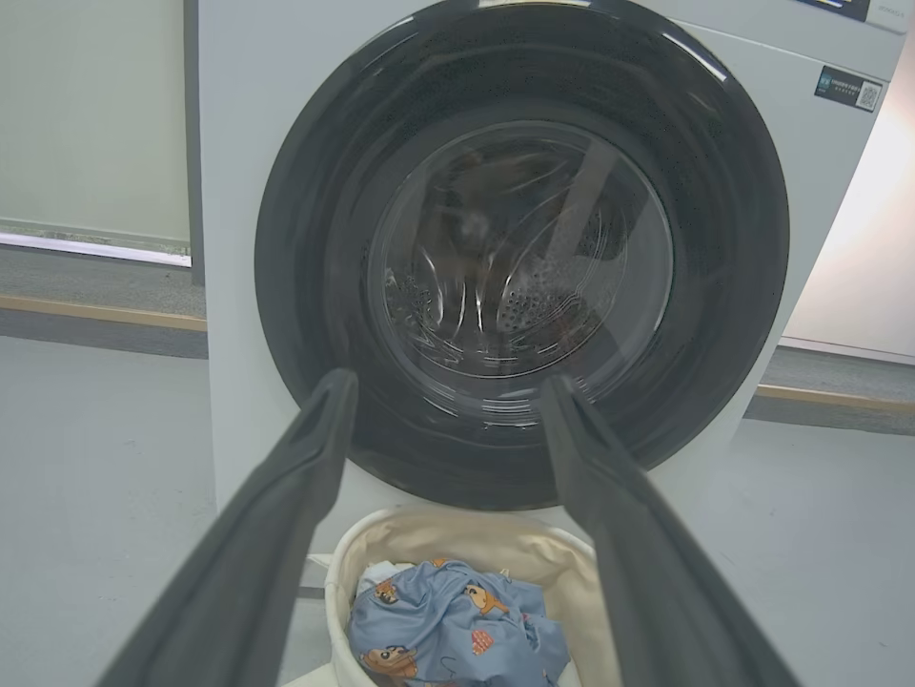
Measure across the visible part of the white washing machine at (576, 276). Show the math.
Physical span ≈ 59.7 cm
Edge pixels: (207, 276), (806, 276)
Span in the image = 806 − 207 = 599 px
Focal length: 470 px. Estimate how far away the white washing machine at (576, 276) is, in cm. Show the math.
Depth = focal length × physical span ÷ span in the image = 470 × 59.7 ÷ 599 = 46.8 cm
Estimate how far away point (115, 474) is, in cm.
80.7
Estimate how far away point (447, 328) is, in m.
0.515
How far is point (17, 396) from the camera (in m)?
0.962
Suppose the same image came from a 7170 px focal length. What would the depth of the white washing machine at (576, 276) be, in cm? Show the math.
Depth = focal length × physical span ÷ span in the image = 7170 × 59.7 ÷ 599 = 714.6 cm
